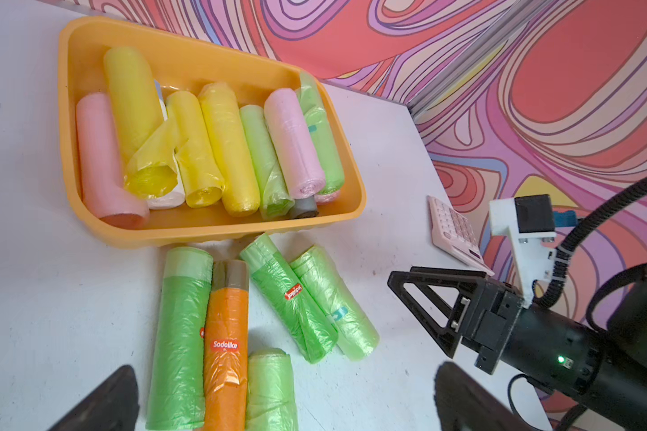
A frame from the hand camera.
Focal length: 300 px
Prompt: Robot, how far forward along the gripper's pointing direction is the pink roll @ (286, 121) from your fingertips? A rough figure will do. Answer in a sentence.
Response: In the pointing direction, the distance still to close between the jaws and the pink roll @ (286, 121) is 32 centimeters.

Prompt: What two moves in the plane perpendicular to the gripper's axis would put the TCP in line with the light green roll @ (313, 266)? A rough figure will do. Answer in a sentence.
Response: To line the gripper up with the light green roll @ (313, 266) in its own frame, it should move 4 centimeters right and 13 centimeters down.

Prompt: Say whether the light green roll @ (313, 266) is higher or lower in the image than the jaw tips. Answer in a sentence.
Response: In the image, the light green roll @ (313, 266) appears higher than the jaw tips.

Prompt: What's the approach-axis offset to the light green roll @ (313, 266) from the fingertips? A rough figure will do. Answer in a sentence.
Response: The forward offset of the light green roll @ (313, 266) from the gripper's fingertips along the gripper's pointing direction is 23 centimeters.

